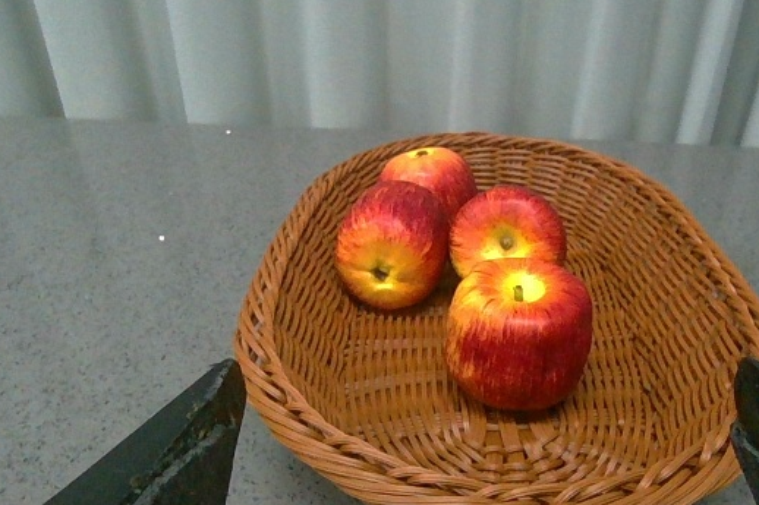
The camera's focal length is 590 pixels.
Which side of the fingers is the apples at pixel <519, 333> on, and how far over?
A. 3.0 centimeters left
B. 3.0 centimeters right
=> B.
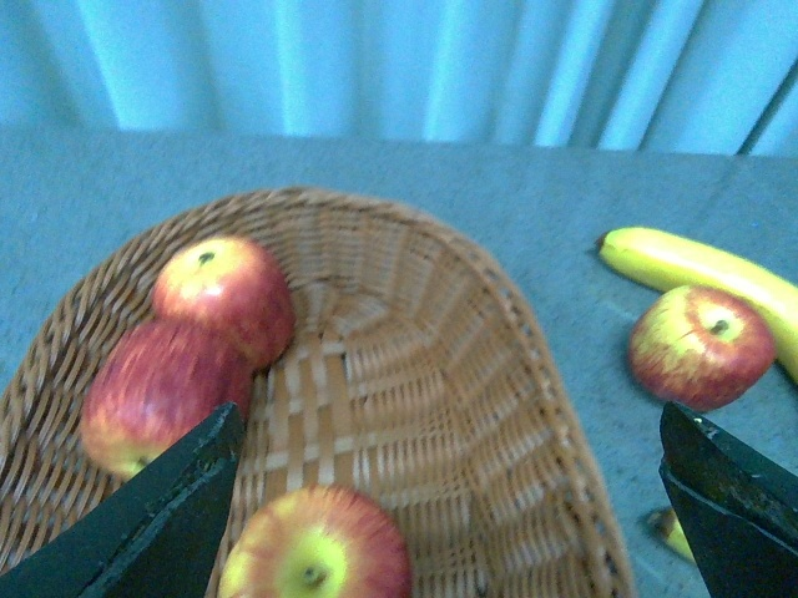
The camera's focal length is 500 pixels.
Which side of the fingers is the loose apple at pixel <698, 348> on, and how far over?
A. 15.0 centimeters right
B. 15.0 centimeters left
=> A.
